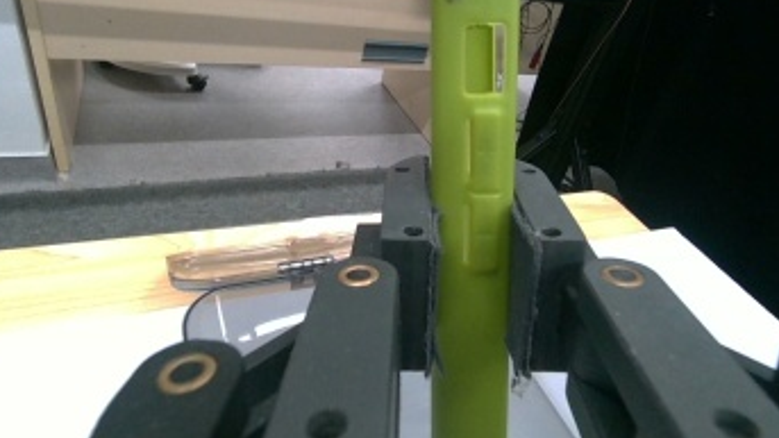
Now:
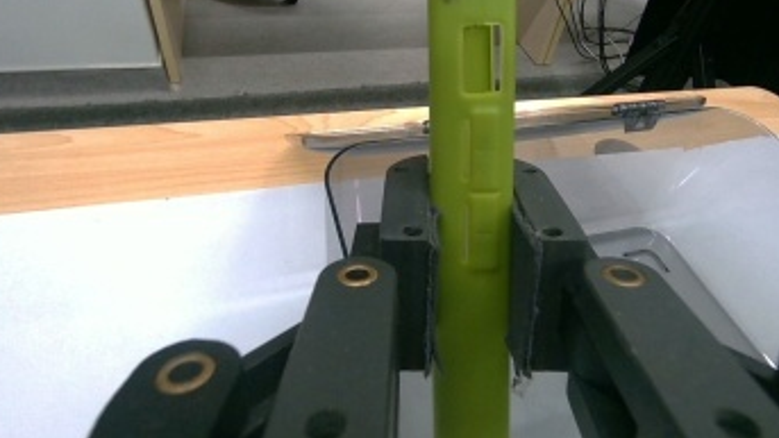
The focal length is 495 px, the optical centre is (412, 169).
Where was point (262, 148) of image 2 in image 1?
[144, 269]
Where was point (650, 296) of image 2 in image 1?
on the gripper
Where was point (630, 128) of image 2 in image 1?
hidden
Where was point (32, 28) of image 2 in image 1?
out of view
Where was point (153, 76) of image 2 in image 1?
[38, 165]
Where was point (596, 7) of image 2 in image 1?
hidden
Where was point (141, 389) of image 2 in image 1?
on the gripper
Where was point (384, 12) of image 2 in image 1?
[292, 101]
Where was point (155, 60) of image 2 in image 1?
[42, 148]
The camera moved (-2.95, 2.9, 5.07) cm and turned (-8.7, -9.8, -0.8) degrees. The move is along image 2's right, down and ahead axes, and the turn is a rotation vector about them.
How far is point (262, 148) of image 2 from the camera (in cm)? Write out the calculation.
Same point in image 1: (144, 269)
Lens distortion: small
Corrected for the turn = (144, 269) rotated by (8.7, 9.8, 0.8) degrees = (248, 185)
Parallax in y = 185 - 148 = 37 px
Pixels from centre = 185 - 169 = 16 px
Depth = (focal length * move down - pixels from centre * move ahead) / parallax = (495 * 2.9 - 16 * 5.07) / 37 = (1435.5 - 81.12) / 37 = 1354.38 / 37 = 36.6 cm
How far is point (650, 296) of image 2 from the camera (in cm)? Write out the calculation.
Same point in image 1: it moves with the camera, so can't triangulate
Depth ~ 6.7 cm
